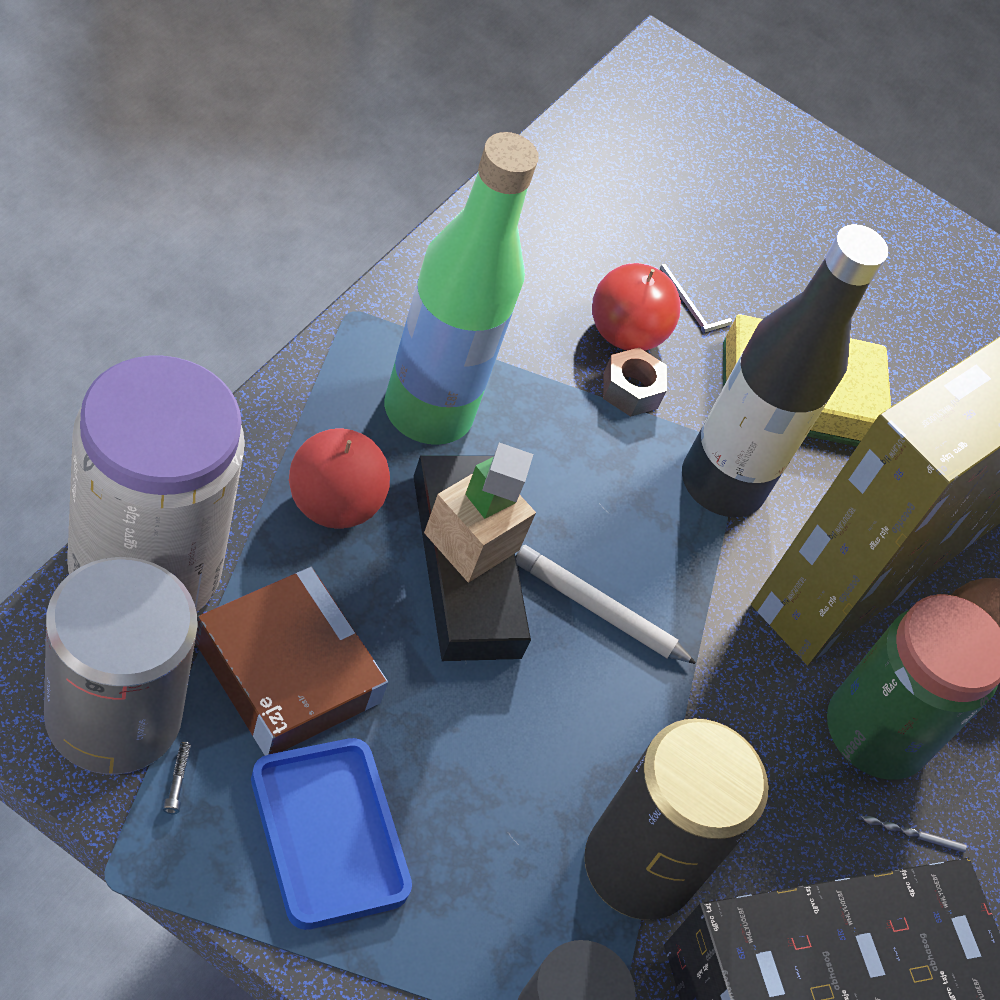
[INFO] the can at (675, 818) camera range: 84 cm.
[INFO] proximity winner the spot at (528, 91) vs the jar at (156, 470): The jar at (156, 470).
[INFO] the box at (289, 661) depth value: 95 cm.
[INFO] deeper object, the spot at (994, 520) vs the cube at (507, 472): The spot at (994, 520).
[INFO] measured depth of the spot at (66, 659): 83 cm.
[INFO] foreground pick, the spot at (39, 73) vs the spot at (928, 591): The spot at (928, 591).
